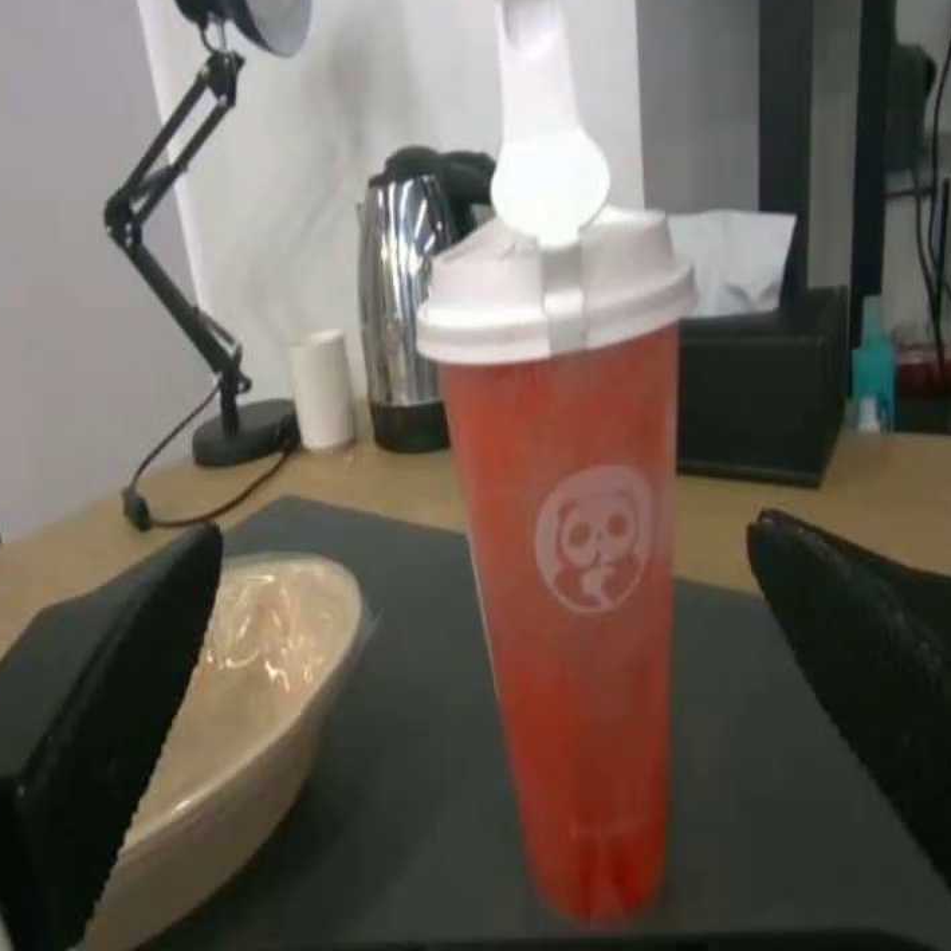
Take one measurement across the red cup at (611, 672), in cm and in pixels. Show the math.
Physical size ≈ 17.2 cm
Endpoints: (560, 355), (649, 902)
Size in pixels = √((649 - 560)² + (902 - 355)²) = 554 px
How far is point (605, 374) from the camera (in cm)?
17.5
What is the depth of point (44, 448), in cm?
112.9
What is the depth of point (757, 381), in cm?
50.1
